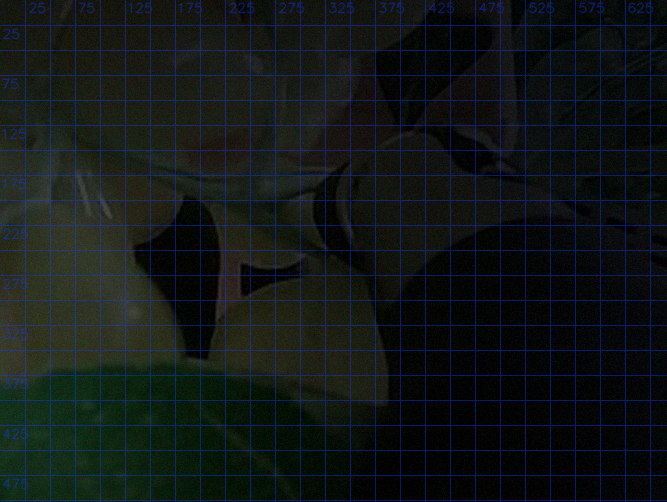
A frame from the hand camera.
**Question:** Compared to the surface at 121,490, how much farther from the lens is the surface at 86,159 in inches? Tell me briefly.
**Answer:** Roughly 0.8 inches.

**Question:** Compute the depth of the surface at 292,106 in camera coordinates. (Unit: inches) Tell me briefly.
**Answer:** 3.9 inches from the camera.

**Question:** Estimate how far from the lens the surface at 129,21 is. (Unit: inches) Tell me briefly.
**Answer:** Estimated at 3.4 inches.

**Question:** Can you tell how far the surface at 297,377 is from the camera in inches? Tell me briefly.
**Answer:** I'd estimate 3.9 inches.

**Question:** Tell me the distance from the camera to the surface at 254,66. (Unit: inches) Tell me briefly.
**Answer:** 3.6 inches from the camera.

